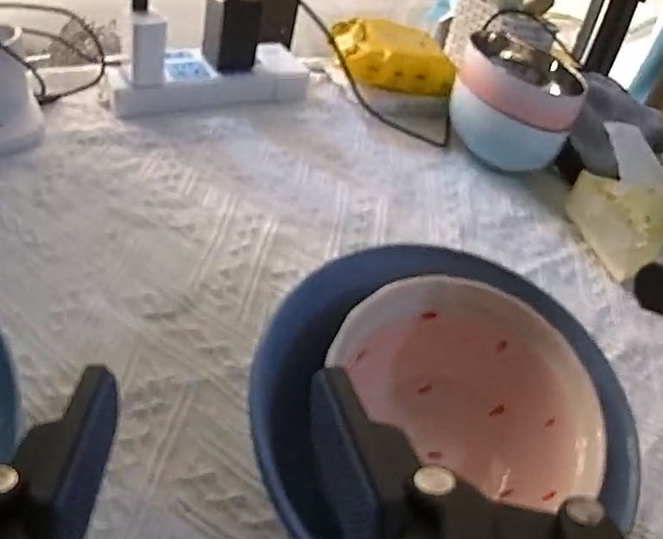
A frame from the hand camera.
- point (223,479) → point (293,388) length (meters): 0.07
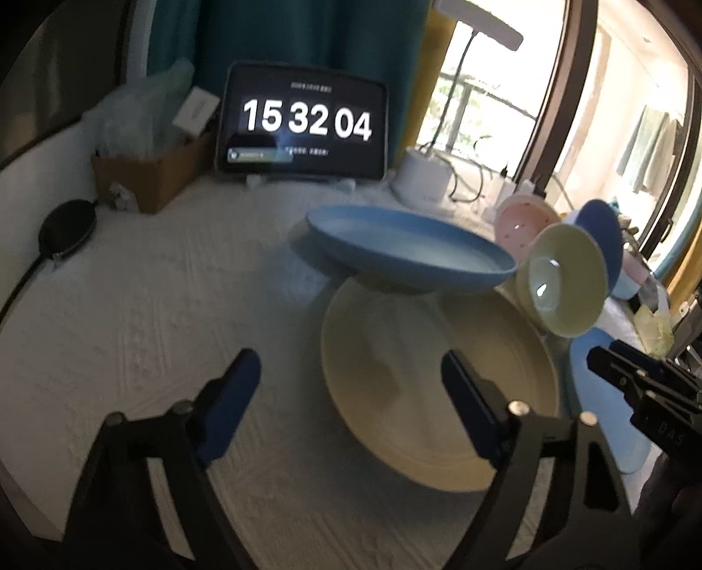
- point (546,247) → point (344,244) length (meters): 0.23
